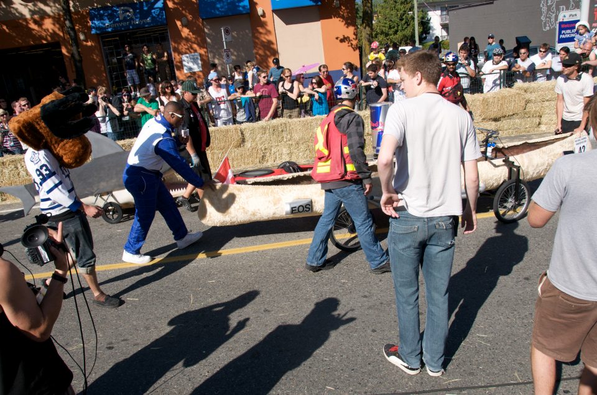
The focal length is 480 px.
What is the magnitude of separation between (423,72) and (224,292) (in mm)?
2963

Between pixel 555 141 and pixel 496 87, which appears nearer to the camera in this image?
pixel 555 141

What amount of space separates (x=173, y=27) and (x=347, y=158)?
17.1 metres

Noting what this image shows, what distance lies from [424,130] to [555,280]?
1066 mm

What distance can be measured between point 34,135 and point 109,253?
8.71 ft

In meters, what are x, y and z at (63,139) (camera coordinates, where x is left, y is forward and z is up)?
(1.99, 4.06, 0.49)

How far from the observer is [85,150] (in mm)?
4262

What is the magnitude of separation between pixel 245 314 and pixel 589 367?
8.87 feet

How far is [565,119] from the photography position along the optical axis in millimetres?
7508

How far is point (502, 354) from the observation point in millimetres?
3420

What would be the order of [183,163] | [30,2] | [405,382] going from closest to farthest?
[405,382]
[183,163]
[30,2]

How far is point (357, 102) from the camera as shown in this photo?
513 inches

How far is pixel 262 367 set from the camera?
11.6ft

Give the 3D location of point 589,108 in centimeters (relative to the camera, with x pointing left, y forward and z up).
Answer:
(-144, 238, 44)

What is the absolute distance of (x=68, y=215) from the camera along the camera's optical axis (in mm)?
4273

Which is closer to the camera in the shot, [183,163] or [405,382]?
[405,382]

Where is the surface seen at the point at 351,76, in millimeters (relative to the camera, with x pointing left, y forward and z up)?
(-1312, 11844, 3000)

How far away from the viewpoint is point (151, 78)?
18172mm

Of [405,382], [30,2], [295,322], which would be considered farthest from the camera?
[30,2]

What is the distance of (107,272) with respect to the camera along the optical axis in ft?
18.5

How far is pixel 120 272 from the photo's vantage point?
5566 mm

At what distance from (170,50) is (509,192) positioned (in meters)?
17.1

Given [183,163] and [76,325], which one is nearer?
[76,325]
